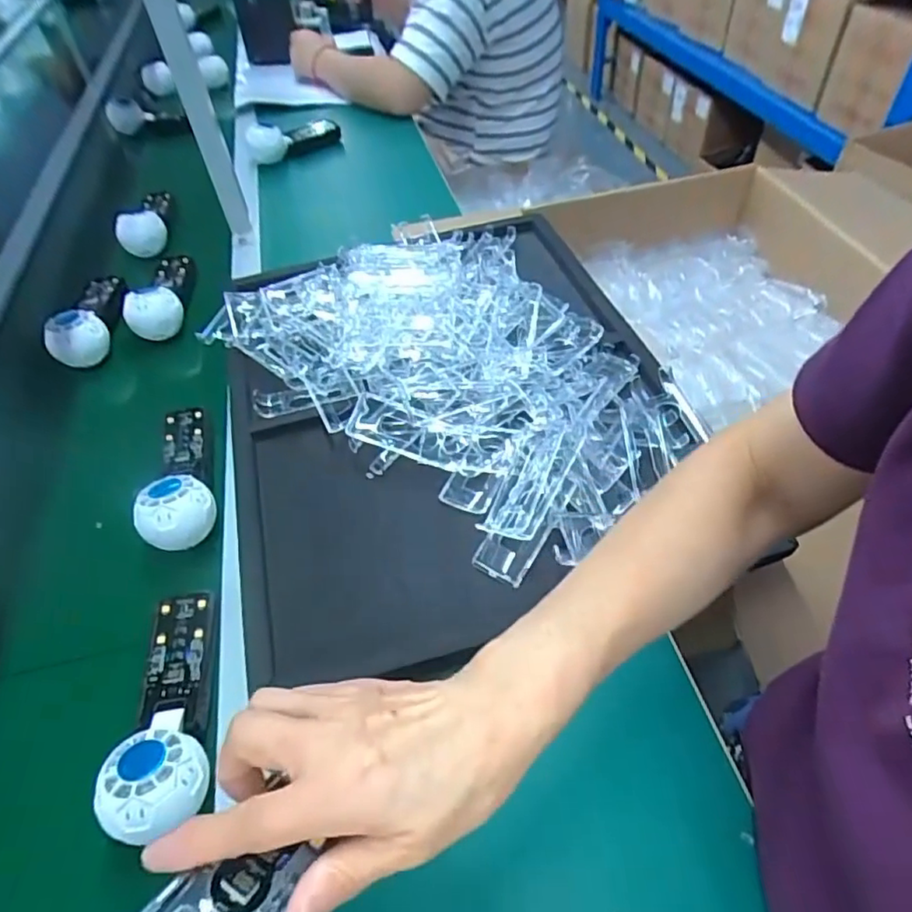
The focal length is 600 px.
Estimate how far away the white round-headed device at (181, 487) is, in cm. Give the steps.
Edge pixels: (174, 411), (174, 552)
Actual size ≈ 12.9 cm
Size in the image = 552 - 411 = 141 px
Distance = focal length * actual size / size in the image = 600 * 12.9 / 141 = 54.9 cm
